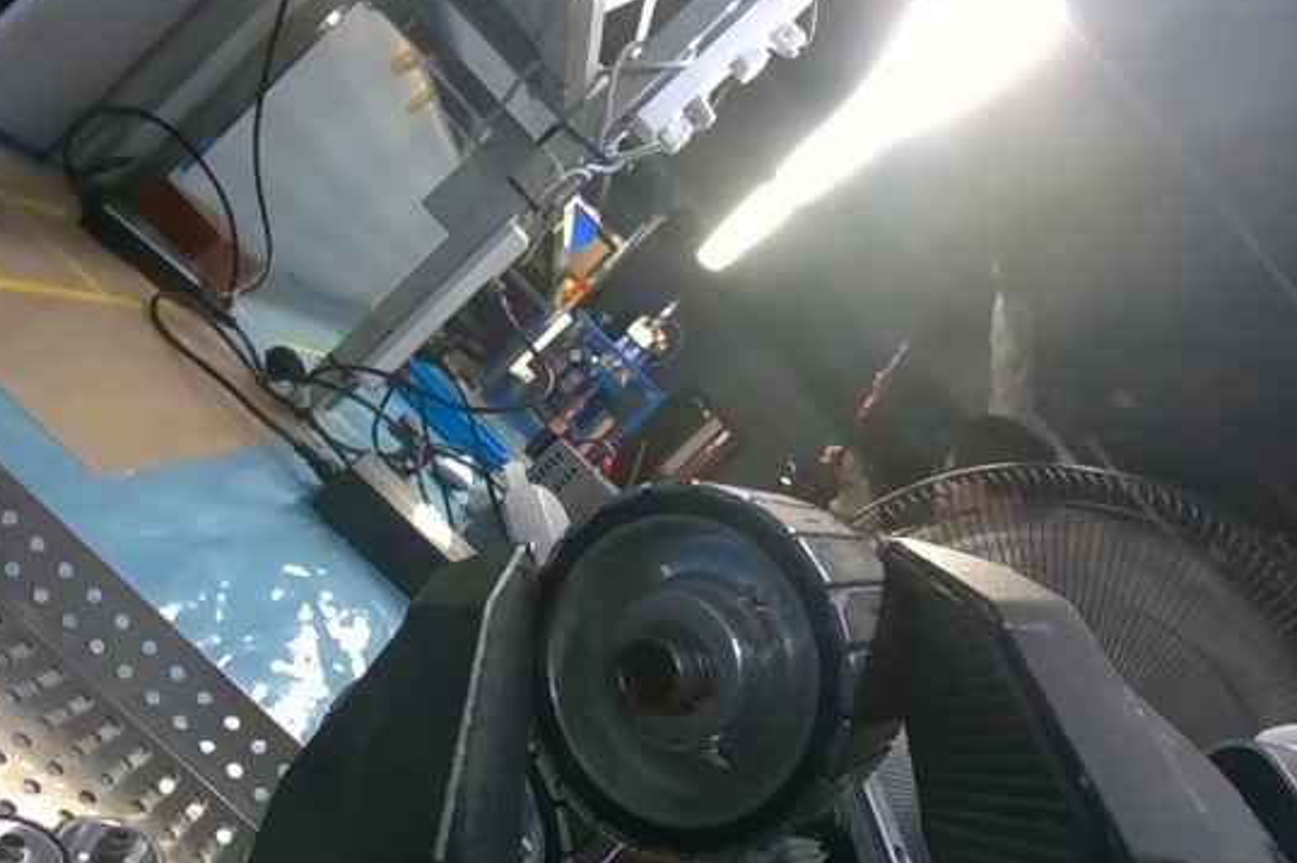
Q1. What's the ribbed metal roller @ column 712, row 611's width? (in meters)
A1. The ribbed metal roller @ column 712, row 611 is roughly 0.031 meters across.

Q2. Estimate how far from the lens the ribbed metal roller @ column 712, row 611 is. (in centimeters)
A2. The ribbed metal roller @ column 712, row 611 has a depth from the camera of 8.8 centimeters.

